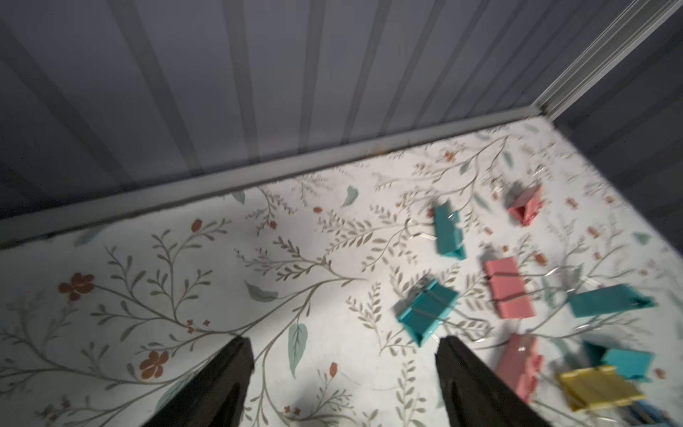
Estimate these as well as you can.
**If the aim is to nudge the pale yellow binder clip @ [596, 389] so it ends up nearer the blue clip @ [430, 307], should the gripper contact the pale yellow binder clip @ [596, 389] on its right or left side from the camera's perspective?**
right

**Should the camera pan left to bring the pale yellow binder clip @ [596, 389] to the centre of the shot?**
no

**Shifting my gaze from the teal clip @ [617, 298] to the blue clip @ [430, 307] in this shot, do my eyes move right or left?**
left

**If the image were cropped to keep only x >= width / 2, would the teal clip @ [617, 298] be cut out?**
no

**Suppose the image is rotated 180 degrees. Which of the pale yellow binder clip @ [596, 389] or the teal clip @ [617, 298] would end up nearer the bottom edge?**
the teal clip

